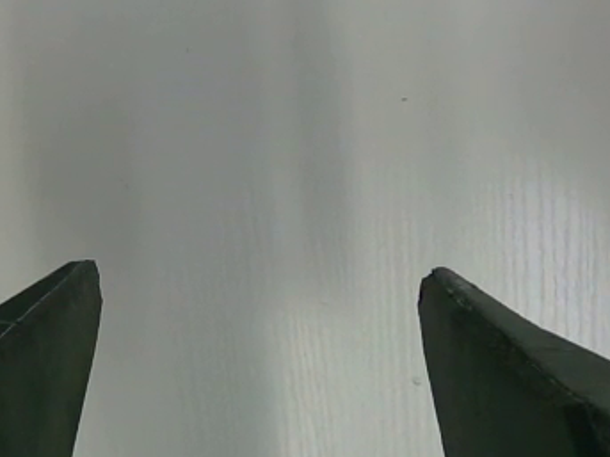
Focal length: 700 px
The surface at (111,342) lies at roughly 29.2 centimeters from the camera.
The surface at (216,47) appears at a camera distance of 28.9 centimeters.
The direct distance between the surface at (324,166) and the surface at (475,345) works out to 19.0 centimeters.
